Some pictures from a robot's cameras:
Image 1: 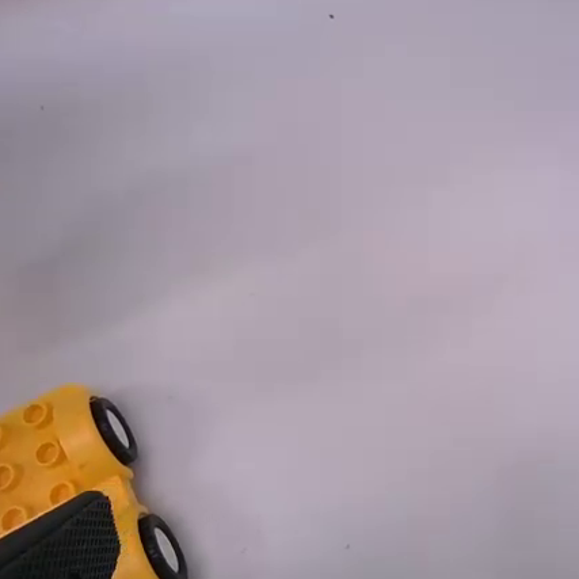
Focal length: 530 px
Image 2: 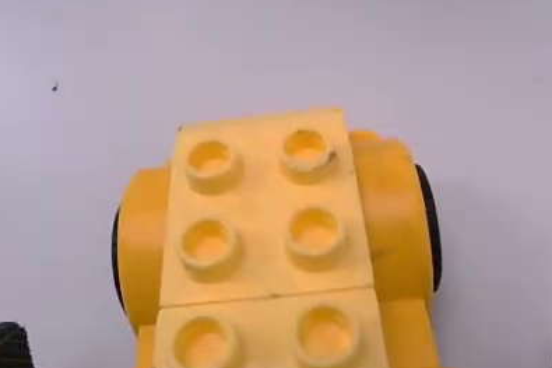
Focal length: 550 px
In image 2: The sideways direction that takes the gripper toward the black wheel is right.
